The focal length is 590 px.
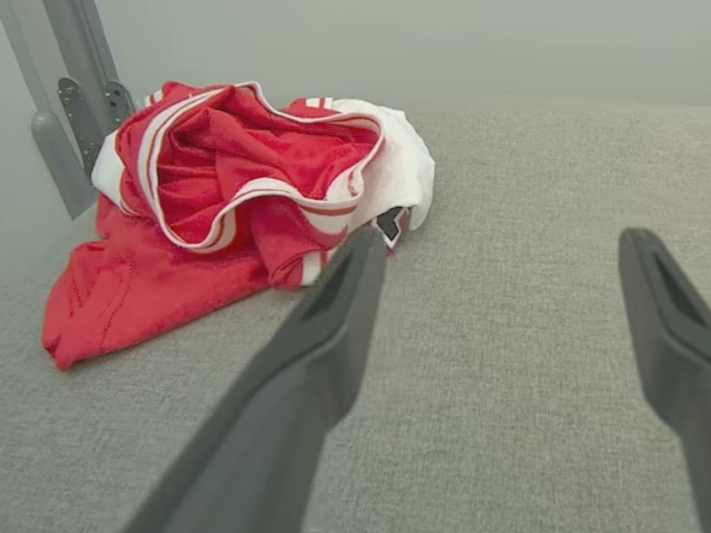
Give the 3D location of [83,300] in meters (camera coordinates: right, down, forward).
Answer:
(-0.128, 0.015, 0.316)

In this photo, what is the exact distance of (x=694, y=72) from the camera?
0.691m

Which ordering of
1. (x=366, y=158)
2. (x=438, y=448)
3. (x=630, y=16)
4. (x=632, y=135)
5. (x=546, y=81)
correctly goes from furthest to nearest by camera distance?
1. (x=546, y=81)
2. (x=630, y=16)
3. (x=632, y=135)
4. (x=366, y=158)
5. (x=438, y=448)

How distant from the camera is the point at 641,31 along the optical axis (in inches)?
26.77

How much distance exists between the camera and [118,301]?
30.8 cm

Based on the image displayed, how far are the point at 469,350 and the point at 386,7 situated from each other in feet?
2.069

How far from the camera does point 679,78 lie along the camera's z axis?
27.60 inches

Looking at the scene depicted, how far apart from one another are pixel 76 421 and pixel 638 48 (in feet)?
2.377

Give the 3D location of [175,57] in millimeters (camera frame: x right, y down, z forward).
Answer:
(-256, -303, 890)

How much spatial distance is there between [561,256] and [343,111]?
0.163 metres

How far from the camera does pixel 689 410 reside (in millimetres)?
68

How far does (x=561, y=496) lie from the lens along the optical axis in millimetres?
203

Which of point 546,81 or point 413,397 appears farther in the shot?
point 546,81

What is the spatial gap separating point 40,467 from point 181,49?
2.450ft

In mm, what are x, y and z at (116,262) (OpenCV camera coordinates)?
(-120, -3, 332)

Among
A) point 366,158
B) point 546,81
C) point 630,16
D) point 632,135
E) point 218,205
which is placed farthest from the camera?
point 546,81

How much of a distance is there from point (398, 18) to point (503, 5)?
0.140 m

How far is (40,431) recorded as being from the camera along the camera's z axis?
26.6 cm

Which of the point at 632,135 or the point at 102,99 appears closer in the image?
the point at 632,135

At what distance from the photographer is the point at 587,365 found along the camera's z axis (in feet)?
0.780

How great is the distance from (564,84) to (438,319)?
60.4 centimetres

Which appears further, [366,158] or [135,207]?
[135,207]

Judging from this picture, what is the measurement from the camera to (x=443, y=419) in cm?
23.4
